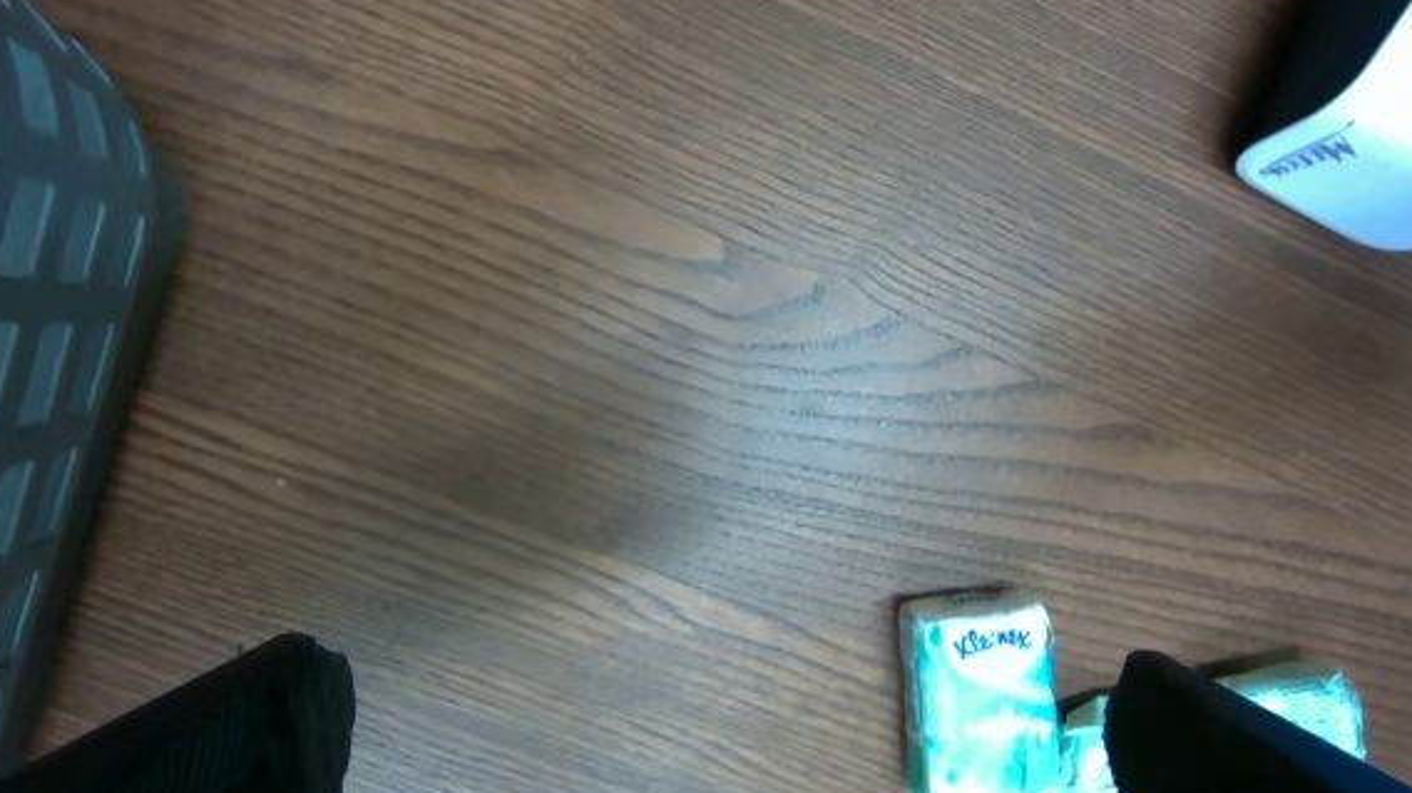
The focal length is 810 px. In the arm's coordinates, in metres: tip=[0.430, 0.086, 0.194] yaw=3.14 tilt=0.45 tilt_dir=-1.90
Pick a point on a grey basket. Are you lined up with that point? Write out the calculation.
Grey basket: pixel (53, 202)
Spot straight below the gripper: (634, 478)
Gap right in the image ≈ -0.137 m
Gap up in the image ≈ 0.076 m
Image right, in the arm's axes = (cos(yaw), sin(yaw)) = (cos(3.14), sin(3.14)) = (-1.000, 0.002)
Image up, in the arm's axes = (-sin(yaw), cos(yaw)) = (-0.002, -1.000)
Move = gap right · image right + gap up · image up = -0.137 · (-1.000, 0.002) + 0.076 · (-0.002, -1.000) = (0.137, -0.076) m
Goal = tip + move = (0.430, 0.086) + (0.137, -0.076) = (0.567, 0.010) m
Length of the move = √(0.137² + (-0.076)²) = 0.157 m
Lined up (within 0.02 m)? 0.157 ≥ 0.02, so no
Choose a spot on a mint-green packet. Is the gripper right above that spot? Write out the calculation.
Mint-green packet: pixel (975, 635)
Spot straight below the gripper: (634, 478)
Gap right in the image ≈ 0.119 m
Gap up in the image ≈ -0.054 m
Image right, in the arm's axes = (cos(yaw), sin(yaw)) = (cos(3.14), sin(3.14)) = (-1.000, 0.002)
Image up, in the arm's axes = (-sin(yaw), cos(yaw)) = (-0.002, -1.000)
Move = gap right · image right + gap up · image up = 0.119 · (-1.000, 0.002) + (-0.054) · (-0.002, -1.000) = (-0.119, 0.054) m
Goal = tip + move = (0.430, 0.086) + (-0.119, 0.054) = (0.311, 0.140) m
Length of the move = √((-0.119)² + 0.054²) = 0.131 m
Lined up (within 0.02 m)? 0.131 ≥ 0.02, so no
